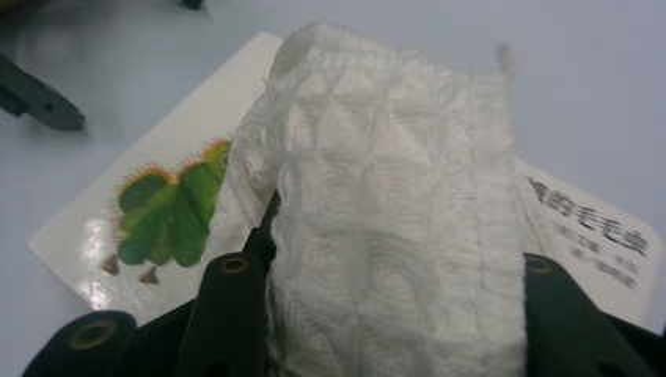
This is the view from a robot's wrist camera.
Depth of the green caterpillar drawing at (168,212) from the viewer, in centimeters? Approximately 12.1cm
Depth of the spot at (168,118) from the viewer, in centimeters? Approximately 14.2cm
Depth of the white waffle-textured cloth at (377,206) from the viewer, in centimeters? Approximately 6.7cm
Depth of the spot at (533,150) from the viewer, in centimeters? Approximately 14.8cm
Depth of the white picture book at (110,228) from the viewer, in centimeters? Approximately 12.0cm
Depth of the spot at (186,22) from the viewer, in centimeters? Approximately 19.4cm
